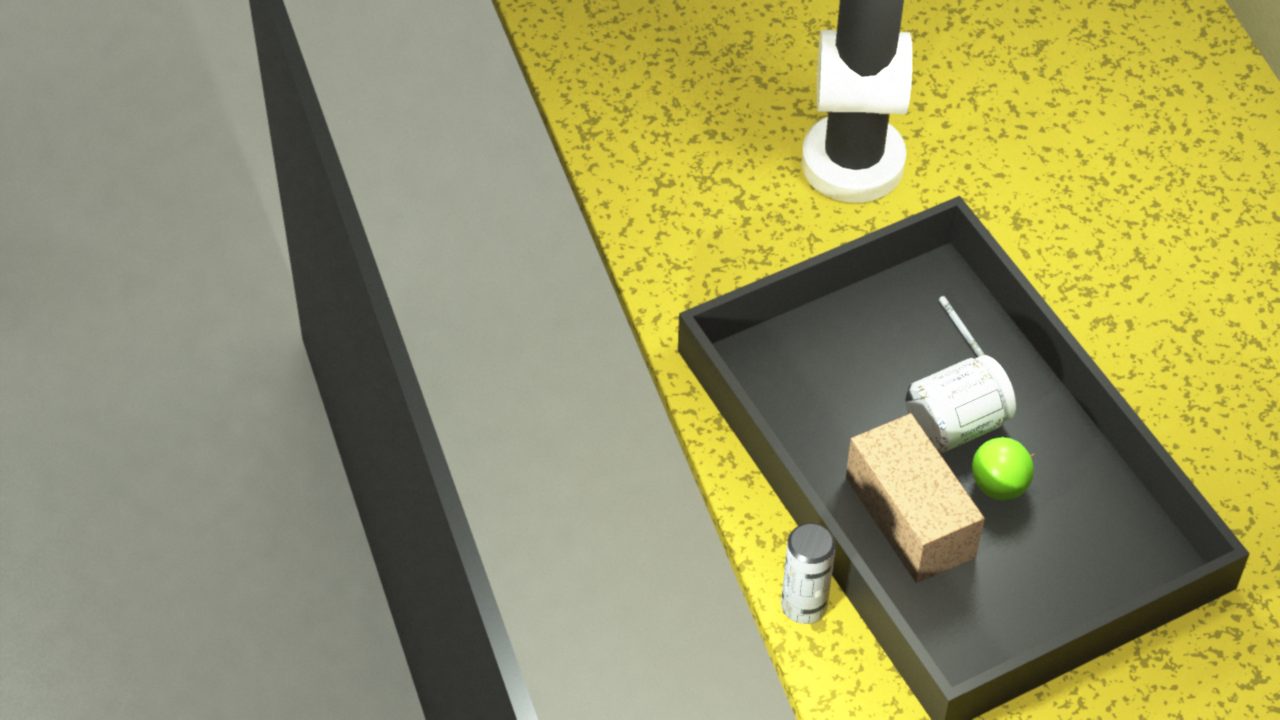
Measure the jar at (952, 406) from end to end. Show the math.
Real size ≈ 11.8 cm
Endpoints: (917, 422), (1009, 381)
Size in pixels = √((1009 − 917)² + (422 − 381)²) = 101 px
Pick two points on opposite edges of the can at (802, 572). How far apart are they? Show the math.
Real size ≈ 5.3 cm
Endpoints: (784, 570), (831, 576)
Size in pixels = √((831 − 784)² + (576 − 570)²) = 47 px
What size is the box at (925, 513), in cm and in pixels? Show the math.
Real size ≈ 18.4 cm
Endpoints: (870, 430), (959, 564)
Size in pixels = √((959 − 870)² + (564 − 430)²) = 161 px
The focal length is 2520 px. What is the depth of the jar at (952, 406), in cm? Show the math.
Distance = focal length × real size / size in pixels = 2520 × 11.8 / 101 = 294.4 cm
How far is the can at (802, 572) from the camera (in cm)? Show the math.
Distance = focal length × real size / size in pixels = 2520 × 5.3 / 47 = 284.2 cm
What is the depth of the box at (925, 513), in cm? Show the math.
Distance = focal length × real size / size in pixels = 2520 × 18.4 / 161 = 288.0 cm
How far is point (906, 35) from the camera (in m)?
3.106
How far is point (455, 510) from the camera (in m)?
2.678
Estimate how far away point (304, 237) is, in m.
3.461
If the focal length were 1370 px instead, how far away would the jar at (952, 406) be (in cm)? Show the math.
Distance = focal length × real size / size in pixels = 1370 × 11.8 / 101 = 160.1 cm
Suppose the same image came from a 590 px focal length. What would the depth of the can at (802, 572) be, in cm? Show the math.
Distance = focal length × real size / size in pixels = 590 × 5.3 / 47 = 66.5 cm
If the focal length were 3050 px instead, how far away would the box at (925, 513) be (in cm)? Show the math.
Distance = focal length × real size / size in pixels = 3050 × 18.4 / 161 = 348.6 cm
